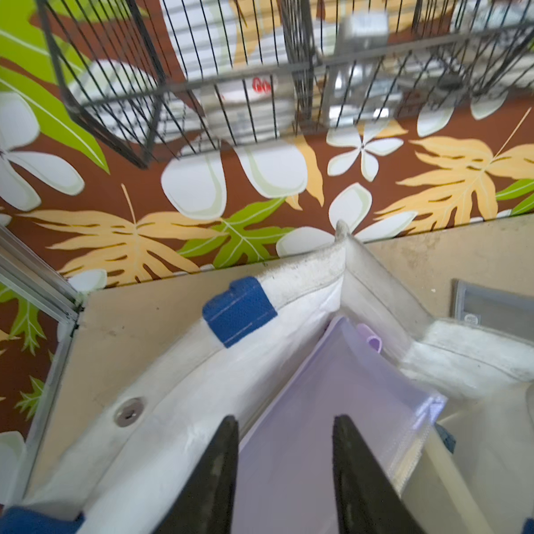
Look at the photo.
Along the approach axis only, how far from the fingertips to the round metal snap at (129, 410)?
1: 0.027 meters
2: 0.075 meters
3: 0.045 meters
3
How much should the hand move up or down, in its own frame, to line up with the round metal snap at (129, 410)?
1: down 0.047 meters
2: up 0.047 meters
1
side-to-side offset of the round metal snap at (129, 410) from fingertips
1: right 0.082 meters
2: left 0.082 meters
2
